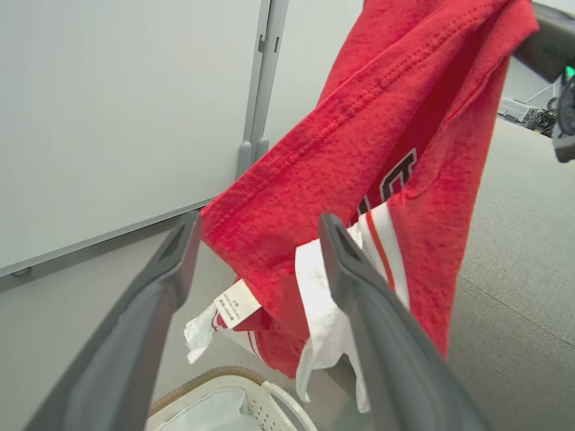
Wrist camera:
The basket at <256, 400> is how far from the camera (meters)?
0.41 meters.
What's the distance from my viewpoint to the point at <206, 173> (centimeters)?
77 centimeters.
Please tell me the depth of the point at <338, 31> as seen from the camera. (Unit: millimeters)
855 millimeters.
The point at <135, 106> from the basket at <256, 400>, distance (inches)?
22 inches.
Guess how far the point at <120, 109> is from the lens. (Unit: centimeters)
51 centimeters.
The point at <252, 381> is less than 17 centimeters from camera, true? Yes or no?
No.
